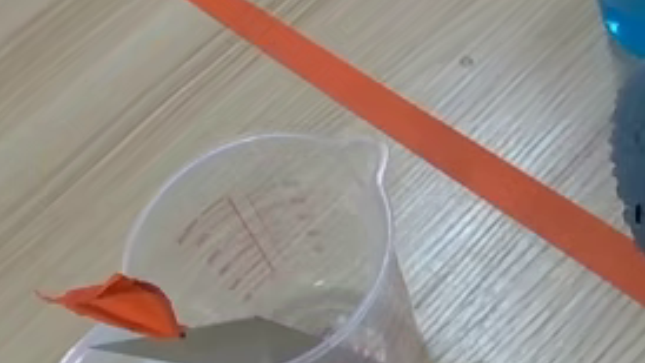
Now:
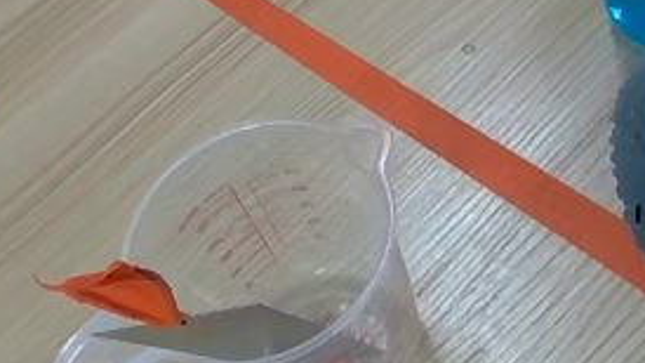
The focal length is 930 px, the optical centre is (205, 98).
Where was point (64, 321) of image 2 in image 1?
[65, 332]
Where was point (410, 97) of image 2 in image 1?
[409, 110]
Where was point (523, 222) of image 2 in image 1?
[521, 234]
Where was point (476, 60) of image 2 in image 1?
[474, 72]
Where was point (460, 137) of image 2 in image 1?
[458, 150]
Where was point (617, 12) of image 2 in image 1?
[614, 26]
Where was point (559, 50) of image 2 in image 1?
[556, 63]
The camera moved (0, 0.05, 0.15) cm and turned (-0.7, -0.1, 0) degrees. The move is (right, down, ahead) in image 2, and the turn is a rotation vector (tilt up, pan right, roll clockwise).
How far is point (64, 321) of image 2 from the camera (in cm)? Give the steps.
Match in image 1: (65, 332)
Lens distortion: small
Without the rotation = (65, 332) rotated by (0.7, 0.1, 0) degrees = (67, 320)
Parallax in x = 67 - 64 = 3 px, too small to triangulate
Depth by eye ≈ 41.1 cm
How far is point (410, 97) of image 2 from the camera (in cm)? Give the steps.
Match in image 1: (409, 110)
Lens distortion: small
Without the rotation = (409, 110) rotated by (0.7, 0.1, 0) degrees = (411, 99)
Parallax in y = 99 - 97 = 2 px, too small to triangulate
Depth by eye ≈ 42.1 cm
